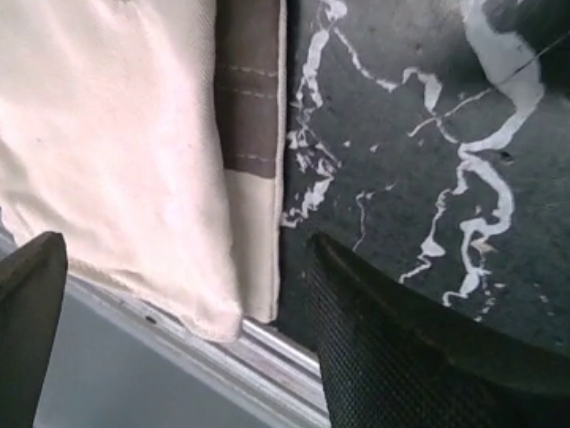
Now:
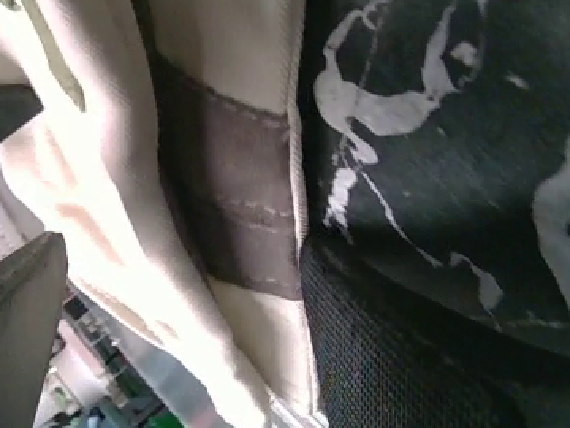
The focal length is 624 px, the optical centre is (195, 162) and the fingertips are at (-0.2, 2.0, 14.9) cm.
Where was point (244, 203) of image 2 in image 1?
[241, 69]
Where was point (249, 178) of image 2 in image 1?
[248, 37]
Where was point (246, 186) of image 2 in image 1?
[245, 47]
